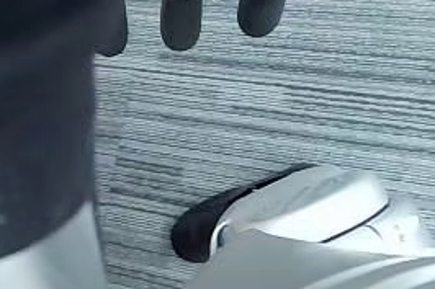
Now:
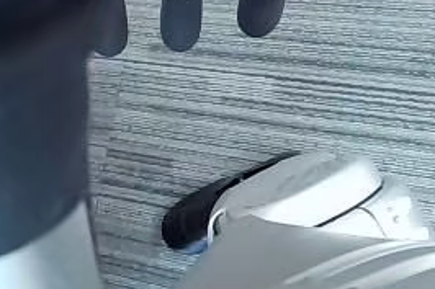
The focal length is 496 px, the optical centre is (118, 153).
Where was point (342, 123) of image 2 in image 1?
[355, 132]
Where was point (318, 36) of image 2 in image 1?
[328, 45]
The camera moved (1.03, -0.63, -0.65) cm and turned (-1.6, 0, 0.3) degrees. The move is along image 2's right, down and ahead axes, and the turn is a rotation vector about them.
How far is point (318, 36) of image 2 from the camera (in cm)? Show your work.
Match in image 1: (328, 45)
Lens distortion: small
Corrected for the turn = (328, 45) rotated by (1.6, 0, -0.3) degrees = (329, 29)
Shift in x = 329 - 318 = 11 px
Pixels from centre = 329 - 118 = 211 px
Depth = (focal length * move right - pixels from centre * move ahead) / shift = (496 * 1.03 - 211 * (-0.65)) / 11 = (510.88 - (-137.15)) / 11 = 648.03 / 11 = 58.9 cm
